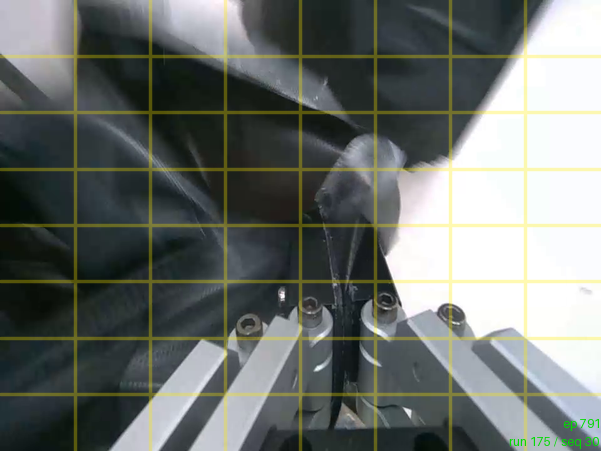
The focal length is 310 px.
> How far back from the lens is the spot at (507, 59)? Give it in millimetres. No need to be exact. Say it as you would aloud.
two hundred fifty-four millimetres
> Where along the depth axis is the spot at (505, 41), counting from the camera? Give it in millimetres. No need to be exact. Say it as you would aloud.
two hundred forty-two millimetres
